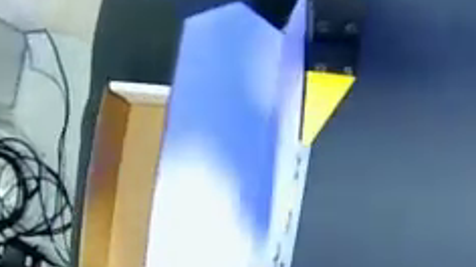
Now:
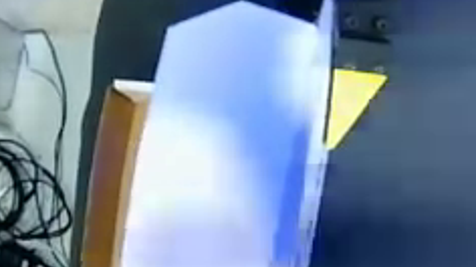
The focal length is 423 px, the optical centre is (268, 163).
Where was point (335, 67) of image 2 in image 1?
[308, 69]
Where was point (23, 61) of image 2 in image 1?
[26, 61]
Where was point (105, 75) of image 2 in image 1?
[103, 76]
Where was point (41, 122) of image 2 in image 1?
[44, 121]
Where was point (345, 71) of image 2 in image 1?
[317, 73]
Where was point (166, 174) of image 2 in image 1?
moved
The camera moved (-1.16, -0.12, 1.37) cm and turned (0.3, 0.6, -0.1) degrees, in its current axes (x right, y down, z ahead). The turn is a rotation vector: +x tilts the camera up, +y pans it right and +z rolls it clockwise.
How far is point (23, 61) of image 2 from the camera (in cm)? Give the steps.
Same point in image 1: (26, 61)
Lens distortion: too large to triangulate
Depth by eye: about 100.7 cm
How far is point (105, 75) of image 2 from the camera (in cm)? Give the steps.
Same point in image 1: (103, 76)
Lens distortion: too large to triangulate
Depth by eye: about 30.7 cm
